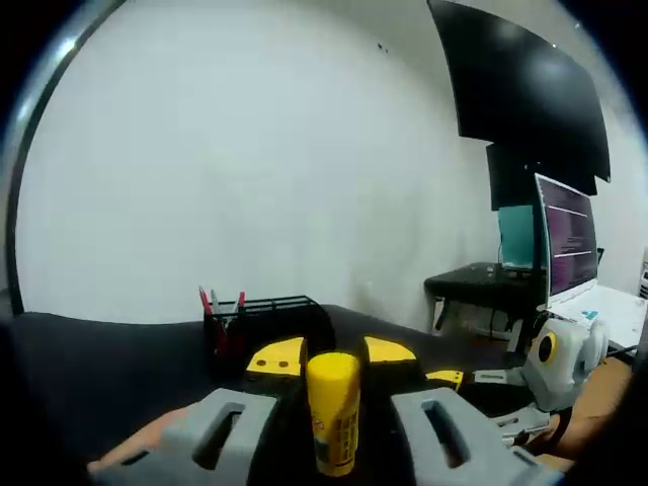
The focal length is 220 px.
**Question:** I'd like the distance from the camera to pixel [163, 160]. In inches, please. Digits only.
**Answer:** 16.6

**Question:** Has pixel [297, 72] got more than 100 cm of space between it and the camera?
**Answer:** no

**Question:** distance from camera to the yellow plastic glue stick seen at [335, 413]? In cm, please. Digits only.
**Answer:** 8.7

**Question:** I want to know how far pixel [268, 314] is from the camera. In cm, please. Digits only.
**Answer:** 37.5

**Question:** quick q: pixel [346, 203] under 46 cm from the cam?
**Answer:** no

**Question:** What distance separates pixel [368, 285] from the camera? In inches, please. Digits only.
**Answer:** 33.6

